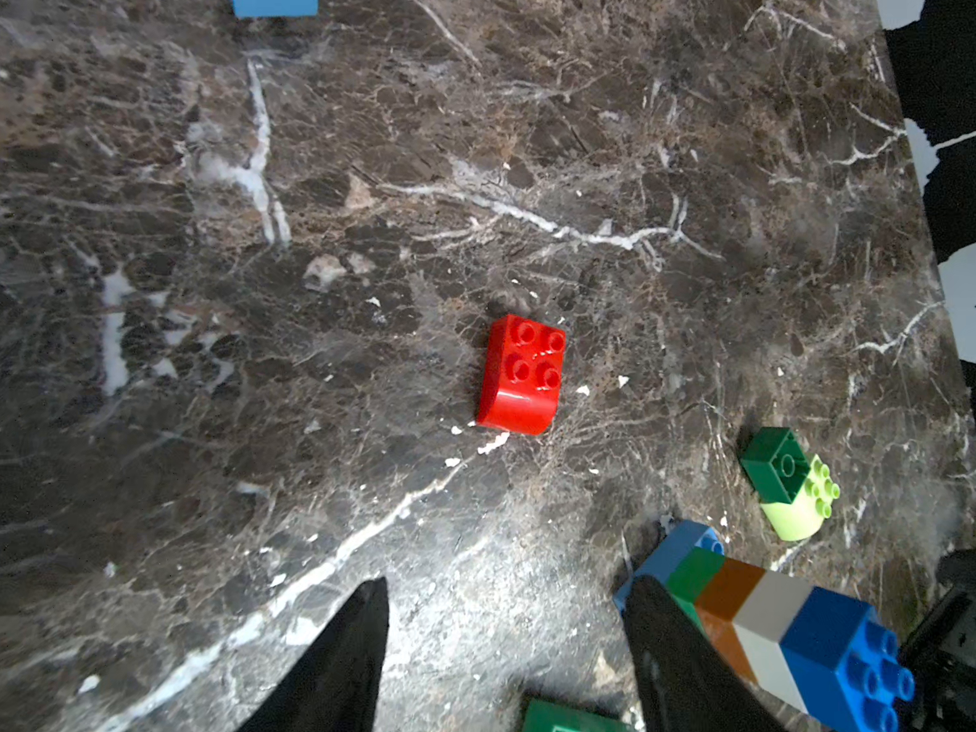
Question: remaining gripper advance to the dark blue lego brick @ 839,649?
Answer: 24mm

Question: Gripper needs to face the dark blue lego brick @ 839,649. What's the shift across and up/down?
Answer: right by 118mm, down by 62mm

